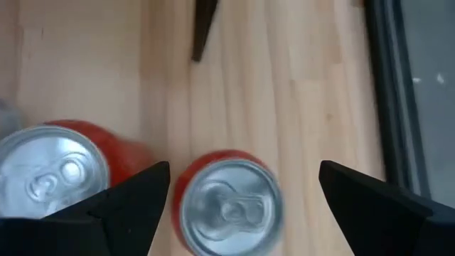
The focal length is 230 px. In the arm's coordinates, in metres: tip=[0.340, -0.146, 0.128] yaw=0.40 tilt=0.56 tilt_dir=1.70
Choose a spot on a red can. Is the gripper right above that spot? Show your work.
Red can: pixel (114, 146)
Where the gripper would land: (239, 167)
Offset right in the image ≈ -0.067 m
Offset up in the image ≈ 0.010 m
Image right, in the arm's axes = (cos(yaw), sin(yaw)) = (cos(0.40), sin(0.40)) = (0.921, 0.389)
Image up, in the arm's axes = (-sin(yaw), cos(yaw)) = (-0.389, 0.921)
Move = offset right × image right + offset up × image up = -0.067 × (0.921, 0.389) + 0.010 × (-0.389, 0.921) = (-0.066, -0.017) m
Target = tip + move = (0.340, -0.146) + (-0.066, -0.017) = (0.274, -0.163) m
Distance to move = √((-0.066)² + (-0.017)²) = 0.068 m
Lined up (within 0.02 m)? 0.068 ≥ 0.02, so no
